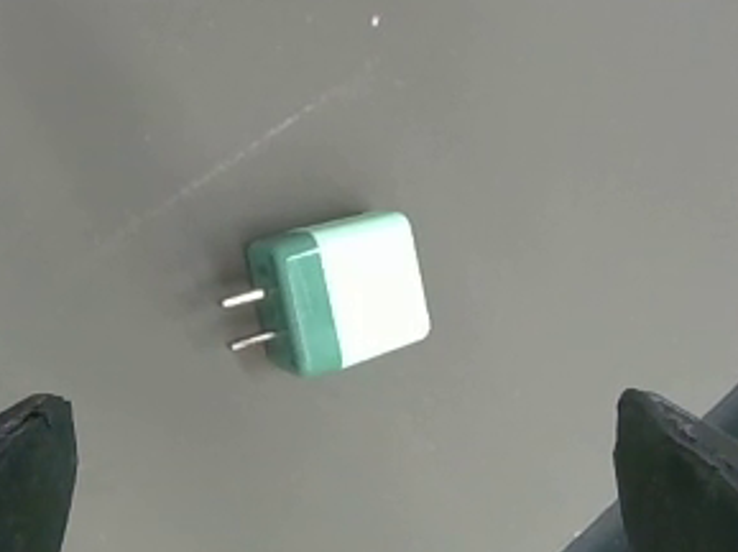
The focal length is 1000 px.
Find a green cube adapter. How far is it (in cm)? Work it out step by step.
Pixel: (335, 290)
Opposite edges: (260, 311), (420, 279)
Size in the image = √((420 − 260)² + (311 − 279)²) = 163 px
Actual size ≈ 4.9 cm
Distance = focal length × actual size / size in the image = 1000 × 4.9 / 163 = 30.1 cm
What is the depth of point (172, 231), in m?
0.296
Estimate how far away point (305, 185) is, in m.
0.312
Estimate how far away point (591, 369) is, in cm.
36.2
